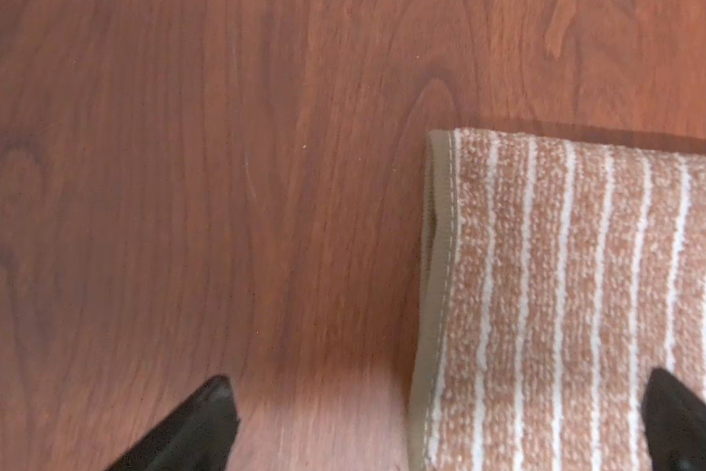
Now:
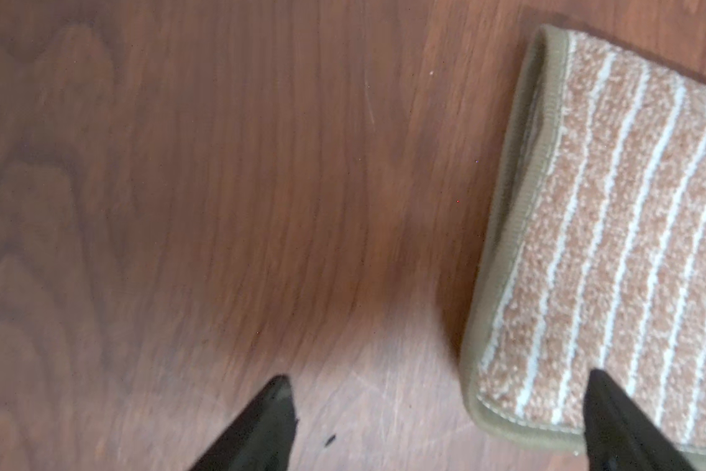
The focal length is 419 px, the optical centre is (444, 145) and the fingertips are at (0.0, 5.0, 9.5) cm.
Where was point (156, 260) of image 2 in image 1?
[72, 337]
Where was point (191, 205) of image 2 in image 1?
[101, 285]
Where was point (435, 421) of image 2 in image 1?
out of view
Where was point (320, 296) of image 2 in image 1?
[214, 357]
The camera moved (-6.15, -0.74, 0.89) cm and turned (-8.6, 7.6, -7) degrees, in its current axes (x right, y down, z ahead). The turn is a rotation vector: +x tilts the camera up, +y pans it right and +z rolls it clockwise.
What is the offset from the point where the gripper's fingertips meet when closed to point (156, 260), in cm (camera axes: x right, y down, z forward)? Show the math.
Match in image 1: (72, 337)
Lens distortion: small
With the camera's turn undone = (72, 337) rotated by (8.6, -7.6, 7) degrees = (-37, 233)
Disparity in x = -37 - 156 = -193 px
Pixels from centre = -37 - 444 = -481 px
Depth = (focal length * move right - pixels from centre * move ahead) / disparity = (419 * (-6.15) - (-481) * 0.89) / (-193) = (-2576.85 - (-428.09)) / (-193) = -2148.76 / (-193) = 11.1 cm
Right of the camera ≈ -7.6 cm
Down from the camera ≈ 2.8 cm
From the fingertips = (right, down, depth) - fingertips = (-7.6, 2.8, 11.1) - (0.0, 5.0, 9.5) = (-7.6, -2.2, 1.6) cm
If I closed now, would that point be between the fingertips? no
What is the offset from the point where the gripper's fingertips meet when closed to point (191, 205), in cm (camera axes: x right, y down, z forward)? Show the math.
Match in image 1: (101, 285)
Lens distortion: small
With the camera's turn undone = (101, 285) rotated by (8.6, -7.6, 7) degrees = (-2, 182)
Disparity in x = -2 - 191 = -193 px
Pixels from centre = -2 - 444 = -446 px
Depth = (focal length * move right - pixels from centre * move ahead) / disparity = (419 * (-6.15) - (-446) * 0.89) / (-193) = (-2576.85 - (-396.94)) / (-193) = -2179.91 / (-193) = 11.3 cm
Right of the camera = (x - centre x) * depth / focal length = (191 - 444) * 11.3 / 419 = -6.8 cm
Down from the camera = (y - centre y) * depth / focal length = (205 - 145) * 11.3 / 419 = 1.6 cm
From the fingertips = (right, down, depth) - fingertips = (-6.8, 1.6, 11.3) - (0.0, 5.0, 9.5) = (-6.8, -3.4, 1.8) cm
If I closed now, would that point be between the fingertips? no
